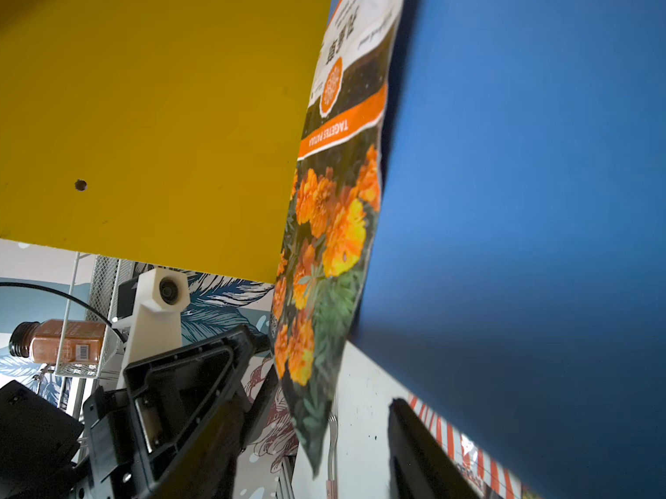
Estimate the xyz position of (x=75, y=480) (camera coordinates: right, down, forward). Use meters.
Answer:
(-0.166, 0.138, 0.178)

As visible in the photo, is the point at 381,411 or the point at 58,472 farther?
the point at 381,411

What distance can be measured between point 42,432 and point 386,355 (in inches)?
9.47

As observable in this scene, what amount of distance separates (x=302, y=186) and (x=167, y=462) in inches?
5.98

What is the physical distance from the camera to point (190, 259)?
0.593 feet

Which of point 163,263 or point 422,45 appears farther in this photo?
point 163,263

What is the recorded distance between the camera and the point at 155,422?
0.511 ft

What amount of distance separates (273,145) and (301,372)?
0.466 ft

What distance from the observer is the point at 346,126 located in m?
0.11

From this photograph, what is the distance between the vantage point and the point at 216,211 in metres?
0.18

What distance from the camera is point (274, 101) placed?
0.20 meters

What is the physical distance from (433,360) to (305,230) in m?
0.09

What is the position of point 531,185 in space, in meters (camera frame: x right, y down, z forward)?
(0.030, -0.009, 0.047)

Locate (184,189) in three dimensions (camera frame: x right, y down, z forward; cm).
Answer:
(-9.4, -3.5, 17.8)

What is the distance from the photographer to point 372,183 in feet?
0.30

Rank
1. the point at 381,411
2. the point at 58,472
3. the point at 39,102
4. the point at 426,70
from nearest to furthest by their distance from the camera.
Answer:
the point at 426,70
the point at 39,102
the point at 58,472
the point at 381,411

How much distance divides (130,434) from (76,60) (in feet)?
0.66

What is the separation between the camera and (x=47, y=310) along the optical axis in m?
0.44

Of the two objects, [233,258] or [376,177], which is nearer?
[376,177]

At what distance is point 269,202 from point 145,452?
14.7 cm

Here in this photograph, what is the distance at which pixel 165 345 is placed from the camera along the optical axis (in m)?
0.22

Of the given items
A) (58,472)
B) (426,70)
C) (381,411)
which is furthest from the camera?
(381,411)

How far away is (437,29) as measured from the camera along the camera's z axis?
0.07 meters
